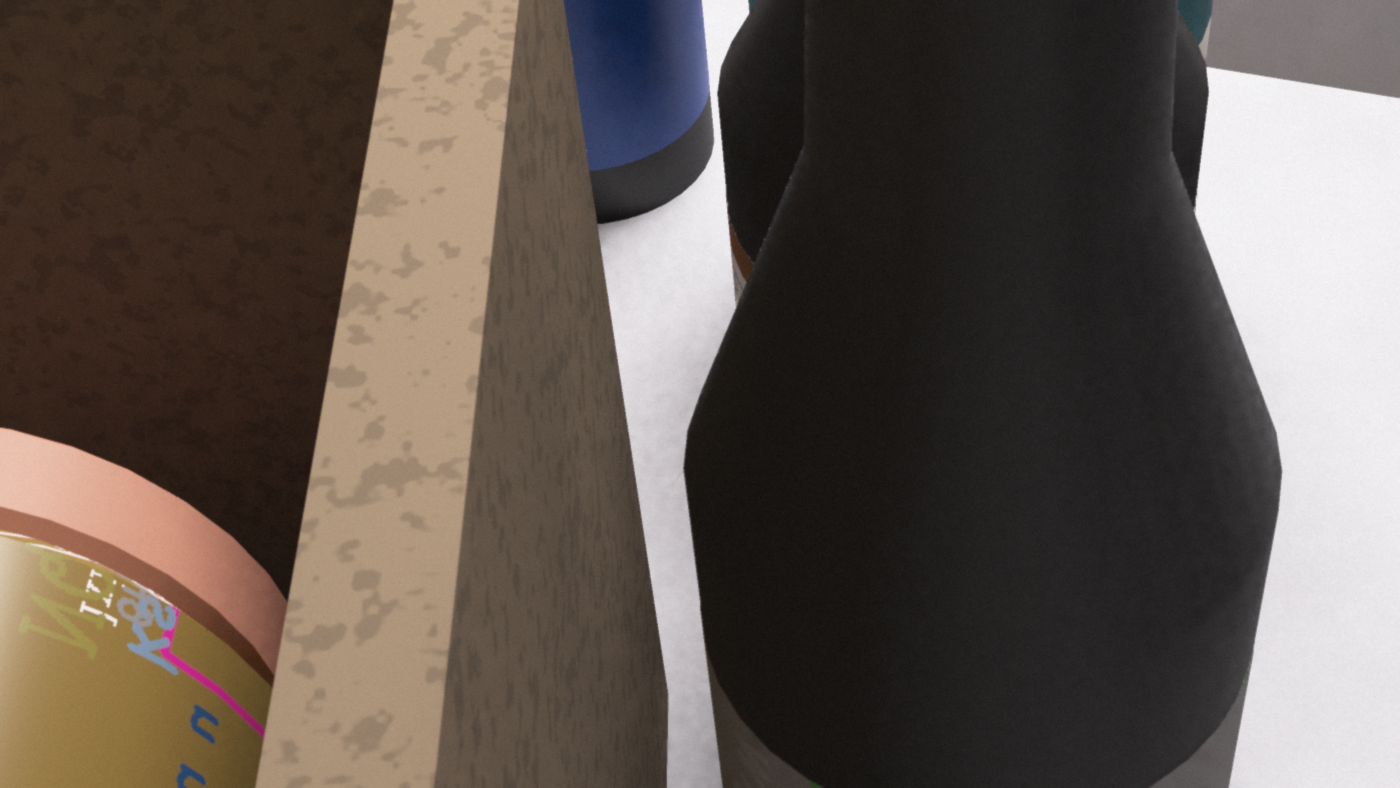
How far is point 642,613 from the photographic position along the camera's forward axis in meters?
0.325

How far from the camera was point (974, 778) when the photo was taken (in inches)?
8.08

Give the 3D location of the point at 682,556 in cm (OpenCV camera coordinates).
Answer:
(-0.3, 3.0, 38.7)

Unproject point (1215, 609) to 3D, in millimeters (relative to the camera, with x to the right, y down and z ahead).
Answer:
(48, 20, 199)

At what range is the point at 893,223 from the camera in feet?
0.576

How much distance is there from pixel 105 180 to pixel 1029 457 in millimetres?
135

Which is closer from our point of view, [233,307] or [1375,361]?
[233,307]

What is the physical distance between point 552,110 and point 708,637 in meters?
0.064

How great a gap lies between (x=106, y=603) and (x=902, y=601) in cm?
8.7

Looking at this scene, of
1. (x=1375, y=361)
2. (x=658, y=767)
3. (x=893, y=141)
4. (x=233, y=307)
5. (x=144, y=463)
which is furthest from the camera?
(x=1375, y=361)

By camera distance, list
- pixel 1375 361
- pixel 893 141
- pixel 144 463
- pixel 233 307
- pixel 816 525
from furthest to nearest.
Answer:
pixel 1375 361, pixel 144 463, pixel 233 307, pixel 816 525, pixel 893 141

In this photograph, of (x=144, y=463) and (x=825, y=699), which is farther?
(x=144, y=463)

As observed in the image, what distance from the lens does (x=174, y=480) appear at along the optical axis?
306 mm

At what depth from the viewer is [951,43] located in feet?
0.528

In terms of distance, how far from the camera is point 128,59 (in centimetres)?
25.1

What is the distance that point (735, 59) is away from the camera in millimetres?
280

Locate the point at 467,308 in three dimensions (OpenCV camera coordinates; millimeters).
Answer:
(-21, -8, 189)

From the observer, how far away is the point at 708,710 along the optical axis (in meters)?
0.363

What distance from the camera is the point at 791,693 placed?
8.18 inches

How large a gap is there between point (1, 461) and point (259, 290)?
0.053 meters

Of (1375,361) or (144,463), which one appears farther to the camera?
(1375,361)

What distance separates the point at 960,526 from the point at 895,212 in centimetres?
3.0
